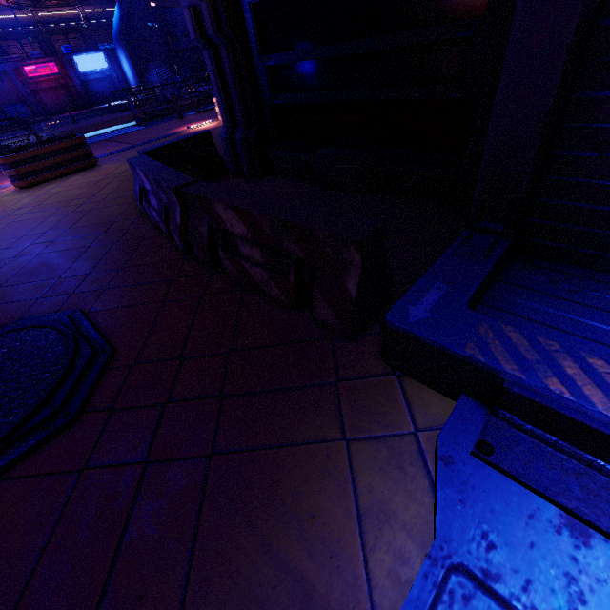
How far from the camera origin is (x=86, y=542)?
1.72 meters

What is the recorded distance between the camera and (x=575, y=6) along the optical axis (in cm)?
171

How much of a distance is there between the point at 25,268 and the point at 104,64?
45.7 metres

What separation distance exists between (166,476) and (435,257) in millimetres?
3093

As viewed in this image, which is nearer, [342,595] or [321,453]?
[342,595]

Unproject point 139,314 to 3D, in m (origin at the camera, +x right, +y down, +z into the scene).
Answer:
(-1.78, 0.10, 3.28)

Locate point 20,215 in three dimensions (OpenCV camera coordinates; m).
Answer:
(-6.15, -1.93, 6.60)

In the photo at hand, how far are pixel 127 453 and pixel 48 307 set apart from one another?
261 cm

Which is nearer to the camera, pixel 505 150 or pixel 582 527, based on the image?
pixel 582 527

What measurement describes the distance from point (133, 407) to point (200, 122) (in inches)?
557

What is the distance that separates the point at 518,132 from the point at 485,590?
271 cm

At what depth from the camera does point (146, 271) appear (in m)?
3.97

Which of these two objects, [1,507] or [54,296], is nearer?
[1,507]

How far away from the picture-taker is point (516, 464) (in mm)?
1551

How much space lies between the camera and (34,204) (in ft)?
23.4

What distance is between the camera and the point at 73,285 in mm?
3957

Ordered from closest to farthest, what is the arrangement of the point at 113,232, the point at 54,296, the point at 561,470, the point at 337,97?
1. the point at 561,470
2. the point at 54,296
3. the point at 337,97
4. the point at 113,232

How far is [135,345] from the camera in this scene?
9.54ft

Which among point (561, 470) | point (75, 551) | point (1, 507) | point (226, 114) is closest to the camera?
point (561, 470)

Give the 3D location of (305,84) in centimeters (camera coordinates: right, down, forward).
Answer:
(1, -357, 494)

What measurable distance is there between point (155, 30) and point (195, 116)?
35.0 m

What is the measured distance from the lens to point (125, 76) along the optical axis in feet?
124

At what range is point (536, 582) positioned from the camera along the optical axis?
4.23 feet
